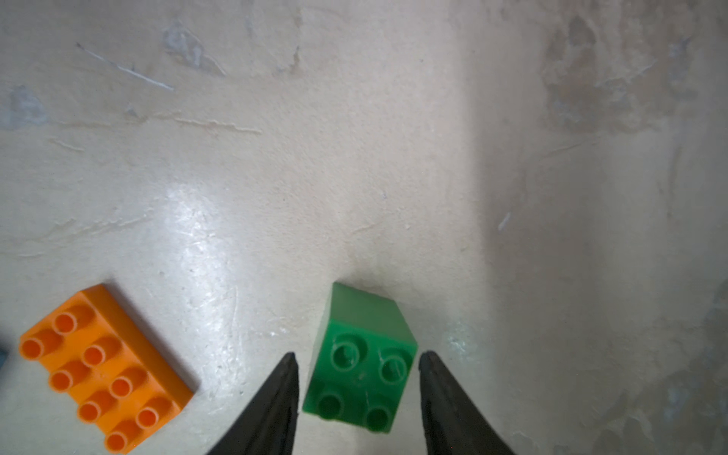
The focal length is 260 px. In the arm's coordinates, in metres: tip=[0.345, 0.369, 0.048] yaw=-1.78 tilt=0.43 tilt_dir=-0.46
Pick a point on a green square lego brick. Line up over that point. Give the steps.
Green square lego brick: pixel (367, 353)
Where the gripper would land: (361, 371)
Offset right in the picture: about 0.000 m
Offset up in the picture: about 0.012 m
Picture right, in the arm's axes = (cos(yaw), sin(yaw)) = (cos(-1.78), sin(-1.78)) = (-0.208, -0.978)
Picture up, in the arm's axes = (-sin(yaw), cos(yaw)) = (0.978, -0.208)
Move = offset right * picture right + offset up * picture up = 0.000 * (-0.208, -0.978) + 0.012 * (0.978, -0.208) = (0.012, -0.002) m
Target = tip + move = (0.345, 0.369) + (0.012, -0.002) = (0.357, 0.367) m
Length of the move = sqrt(0.012^2 + (-0.002)^2) = 0.012 m
Lined up to begin with (within 0.02 m)? 0.012 < 0.02, so yes
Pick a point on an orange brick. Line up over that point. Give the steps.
Orange brick: pixel (102, 362)
Where the gripper would land: (361, 371)
Offset right in the picture: about -0.104 m
Offset up in the picture: about -0.003 m
Picture right, in the arm's axes = (cos(yaw), sin(yaw)) = (cos(-1.78), sin(-1.78)) = (-0.208, -0.978)
Picture up, in the arm's axes = (-sin(yaw), cos(yaw)) = (0.978, -0.208)
Move = offset right * picture right + offset up * picture up = -0.104 * (-0.208, -0.978) + (-0.003) * (0.978, -0.208) = (0.019, 0.102) m
Target = tip + move = (0.345, 0.369) + (0.019, 0.102) = (0.364, 0.471) m
Length of the move = sqrt(0.019^2 + 0.102^2) = 0.104 m
Lined up to begin with (within 0.02 m)? 0.104 >= 0.02, so no
